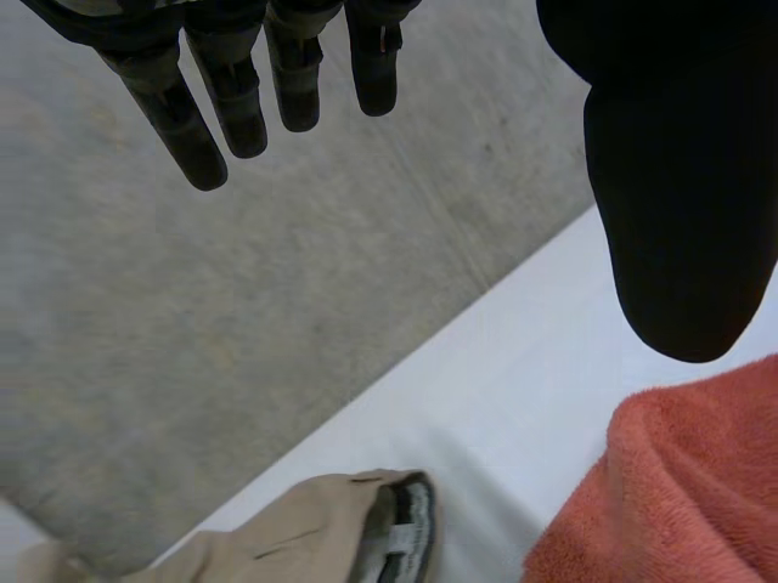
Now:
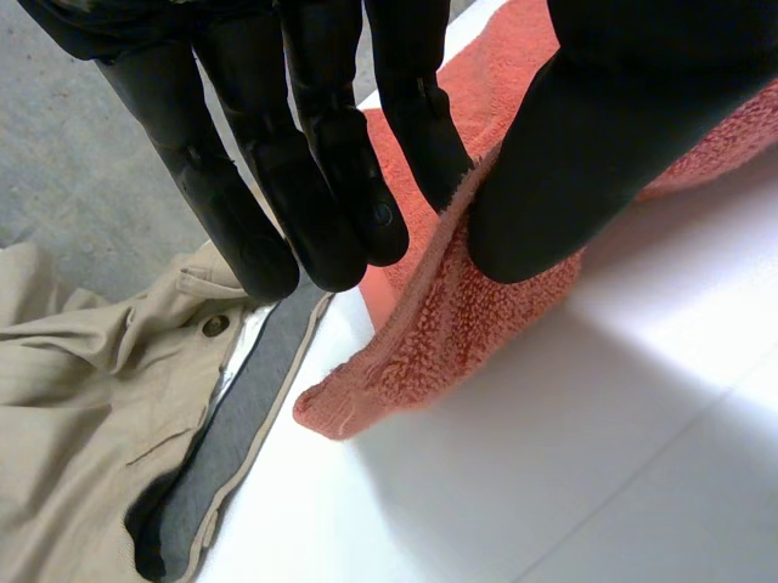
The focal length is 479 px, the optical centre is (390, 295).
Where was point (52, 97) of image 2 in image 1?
[107, 369]
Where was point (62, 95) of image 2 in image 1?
[116, 366]
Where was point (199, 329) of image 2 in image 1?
out of view
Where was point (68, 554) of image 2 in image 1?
out of view
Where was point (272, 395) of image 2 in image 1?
out of view
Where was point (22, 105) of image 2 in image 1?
[78, 376]
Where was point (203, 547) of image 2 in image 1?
out of view
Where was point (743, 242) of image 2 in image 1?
out of view
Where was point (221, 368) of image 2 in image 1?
out of view
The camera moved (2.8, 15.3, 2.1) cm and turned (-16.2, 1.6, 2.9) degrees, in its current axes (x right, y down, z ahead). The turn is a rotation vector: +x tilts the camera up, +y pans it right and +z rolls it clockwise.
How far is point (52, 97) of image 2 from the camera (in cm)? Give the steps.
Match in image 1: (107, 369)
Lens distortion: small
With the camera's turn undone = (107, 369) rotated by (16.2, -1.6, -2.9) degrees = (92, 248)
Parallax in y = 248 − 97 = 151 px
Pixels from centre = 248 − 295 = -47 px
Depth = (focal length × move down − pixels from centre × move ahead) ÷ parallax = (479 × 15.3 − (-47) × 2.1) ÷ 151 = (7328.7 − (-98.7)) ÷ 151 = 7427.4 ÷ 151 = 49.2 cm
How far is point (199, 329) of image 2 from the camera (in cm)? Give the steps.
Match in image 1: out of view, so can't triangulate
Depth by eye ≈ 30.9 cm
